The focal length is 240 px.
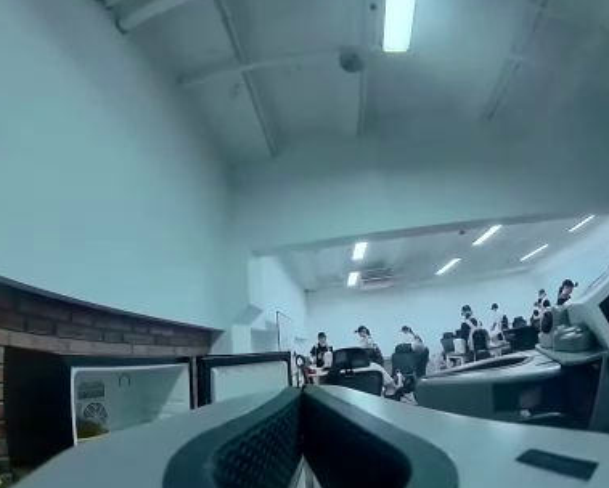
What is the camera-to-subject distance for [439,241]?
3811 mm

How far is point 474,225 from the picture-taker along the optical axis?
81.56 inches

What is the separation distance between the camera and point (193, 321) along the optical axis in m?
1.413

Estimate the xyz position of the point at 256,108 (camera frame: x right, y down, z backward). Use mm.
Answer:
(-394, -1153, -1914)

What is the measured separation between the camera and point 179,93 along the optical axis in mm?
1522

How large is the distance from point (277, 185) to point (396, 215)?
116.2 centimetres

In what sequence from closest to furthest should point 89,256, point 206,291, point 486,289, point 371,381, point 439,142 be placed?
point 89,256, point 206,291, point 371,381, point 439,142, point 486,289

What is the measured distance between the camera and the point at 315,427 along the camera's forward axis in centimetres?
8.3

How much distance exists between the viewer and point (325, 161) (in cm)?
238.5

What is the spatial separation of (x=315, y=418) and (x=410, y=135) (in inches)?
109.81

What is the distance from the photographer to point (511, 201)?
1.996 meters

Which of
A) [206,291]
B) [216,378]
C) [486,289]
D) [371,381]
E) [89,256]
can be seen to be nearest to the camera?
[216,378]

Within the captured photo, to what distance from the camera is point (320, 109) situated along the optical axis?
2178 millimetres

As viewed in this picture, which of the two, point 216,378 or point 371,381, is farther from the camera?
point 371,381

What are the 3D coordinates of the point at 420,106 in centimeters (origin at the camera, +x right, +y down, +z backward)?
(116.0, -140.5, -220.1)

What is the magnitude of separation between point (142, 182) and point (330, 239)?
1533 mm

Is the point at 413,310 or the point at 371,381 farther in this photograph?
the point at 413,310

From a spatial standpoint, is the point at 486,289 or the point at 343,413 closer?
the point at 343,413

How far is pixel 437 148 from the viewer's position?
7.417ft

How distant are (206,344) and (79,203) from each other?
139.6cm

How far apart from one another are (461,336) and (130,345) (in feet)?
14.791

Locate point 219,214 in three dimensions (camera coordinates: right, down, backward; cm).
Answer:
(-74.2, -27.0, -205.4)

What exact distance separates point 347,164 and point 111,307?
221.0cm
